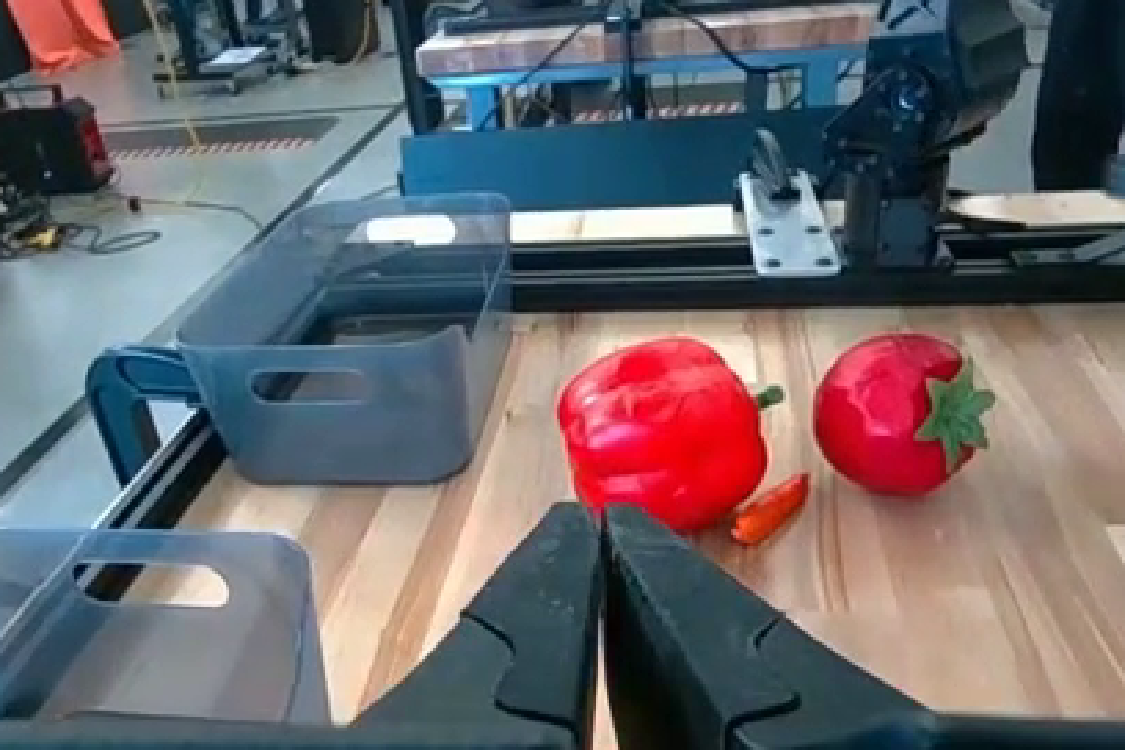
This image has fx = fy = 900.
What would you say the width of the tomato @ (905, 403) is, in millimetres? Answer in JSON.
Answer:
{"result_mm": 69}
